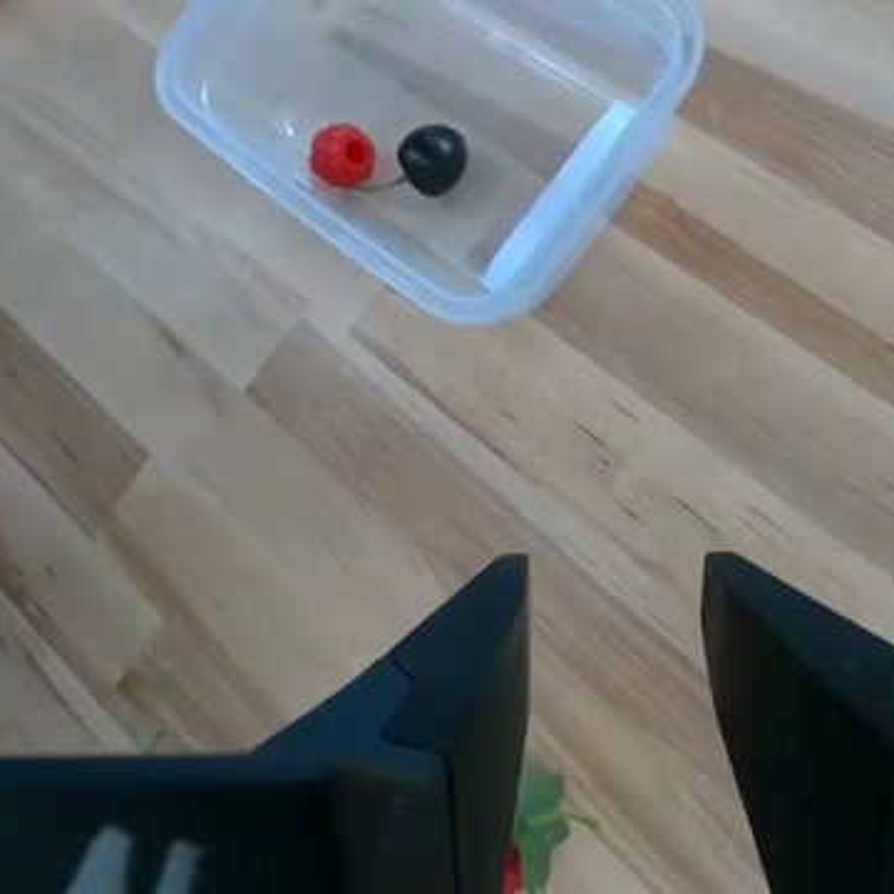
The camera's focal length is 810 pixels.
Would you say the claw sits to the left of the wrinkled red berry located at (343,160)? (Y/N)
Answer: N
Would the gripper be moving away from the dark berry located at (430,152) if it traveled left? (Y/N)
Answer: N
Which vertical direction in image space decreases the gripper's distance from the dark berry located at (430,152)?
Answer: up
